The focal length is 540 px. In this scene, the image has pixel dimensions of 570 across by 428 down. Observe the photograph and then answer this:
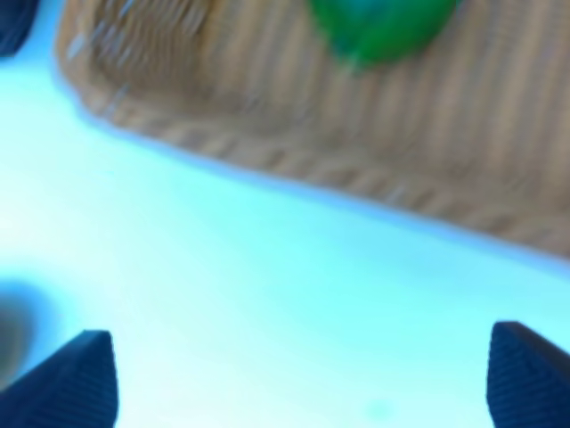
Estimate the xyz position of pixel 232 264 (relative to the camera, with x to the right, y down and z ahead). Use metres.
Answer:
(-0.027, 0.024, 0.265)

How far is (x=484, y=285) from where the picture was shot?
258mm

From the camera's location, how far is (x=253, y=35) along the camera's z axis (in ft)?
0.880

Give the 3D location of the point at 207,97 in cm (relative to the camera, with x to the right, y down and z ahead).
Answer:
(-3.8, -5.6, 26.0)

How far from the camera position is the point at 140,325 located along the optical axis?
0.263 metres

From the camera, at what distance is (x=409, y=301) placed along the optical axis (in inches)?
10.18

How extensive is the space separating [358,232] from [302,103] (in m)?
0.068

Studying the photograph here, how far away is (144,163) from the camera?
10.76 inches

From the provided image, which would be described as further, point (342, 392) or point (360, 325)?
point (360, 325)

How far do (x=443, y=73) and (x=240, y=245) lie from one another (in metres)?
0.125

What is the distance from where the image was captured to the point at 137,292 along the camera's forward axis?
0.869 ft

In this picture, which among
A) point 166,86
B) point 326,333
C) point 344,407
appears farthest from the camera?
point 166,86

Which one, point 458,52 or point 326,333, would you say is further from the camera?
point 458,52

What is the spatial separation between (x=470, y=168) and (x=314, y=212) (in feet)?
0.246

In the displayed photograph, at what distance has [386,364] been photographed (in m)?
0.255

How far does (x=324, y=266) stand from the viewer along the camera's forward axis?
263 mm

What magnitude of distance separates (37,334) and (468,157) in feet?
0.722
